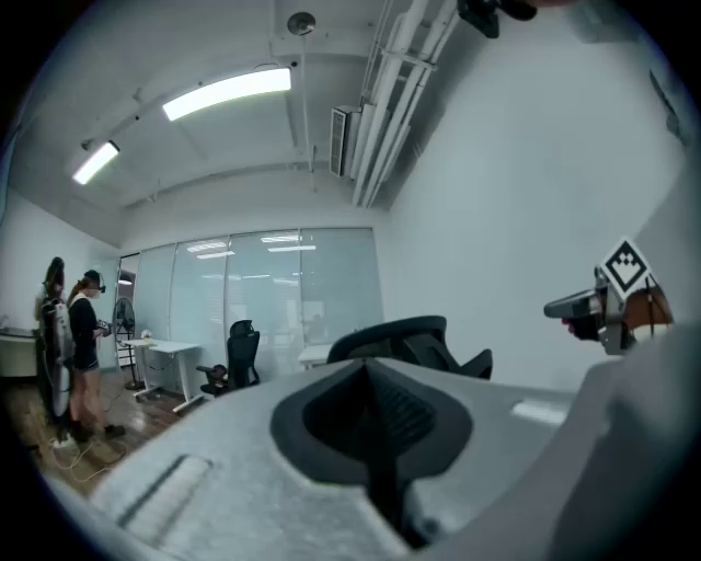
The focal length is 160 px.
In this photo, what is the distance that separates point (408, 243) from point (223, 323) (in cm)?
257.2

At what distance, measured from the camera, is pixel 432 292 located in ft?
4.975

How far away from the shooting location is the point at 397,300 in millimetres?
2201

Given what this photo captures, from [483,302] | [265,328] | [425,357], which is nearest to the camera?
[425,357]

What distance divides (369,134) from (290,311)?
2.152m

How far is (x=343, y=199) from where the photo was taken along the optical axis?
237.8 cm

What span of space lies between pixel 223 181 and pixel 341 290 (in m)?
2.769

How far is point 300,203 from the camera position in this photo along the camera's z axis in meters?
2.261

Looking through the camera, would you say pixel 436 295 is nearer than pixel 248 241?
Yes

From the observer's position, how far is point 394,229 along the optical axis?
2.262 metres

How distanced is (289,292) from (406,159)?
2211 millimetres

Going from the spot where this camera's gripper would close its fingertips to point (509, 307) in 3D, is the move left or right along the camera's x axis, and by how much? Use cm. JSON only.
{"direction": "right", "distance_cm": 88.1}

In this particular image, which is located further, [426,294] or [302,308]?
[302,308]

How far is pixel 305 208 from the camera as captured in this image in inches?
88.77

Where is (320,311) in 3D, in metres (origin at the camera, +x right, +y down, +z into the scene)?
(-0.458, 0.403, 2.032)

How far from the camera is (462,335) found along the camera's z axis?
1123 mm

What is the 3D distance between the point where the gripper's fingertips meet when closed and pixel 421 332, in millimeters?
231

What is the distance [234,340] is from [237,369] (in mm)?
320

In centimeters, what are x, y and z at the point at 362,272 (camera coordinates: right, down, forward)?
(7.1, -10.2, 221.6)

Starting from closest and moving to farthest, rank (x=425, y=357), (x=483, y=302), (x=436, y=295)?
1. (x=425, y=357)
2. (x=483, y=302)
3. (x=436, y=295)

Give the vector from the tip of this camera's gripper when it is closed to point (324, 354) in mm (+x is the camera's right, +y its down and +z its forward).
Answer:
(-314, 663, 1379)

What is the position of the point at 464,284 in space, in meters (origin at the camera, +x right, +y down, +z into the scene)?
(0.806, 0.034, 1.107)

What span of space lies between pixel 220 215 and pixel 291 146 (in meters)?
1.483

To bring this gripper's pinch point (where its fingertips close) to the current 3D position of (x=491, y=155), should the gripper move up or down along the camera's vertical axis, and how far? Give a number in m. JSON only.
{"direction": "up", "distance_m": 0.828}

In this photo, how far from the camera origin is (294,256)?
211.1 cm

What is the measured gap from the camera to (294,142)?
1.793 m

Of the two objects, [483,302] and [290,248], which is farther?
[290,248]
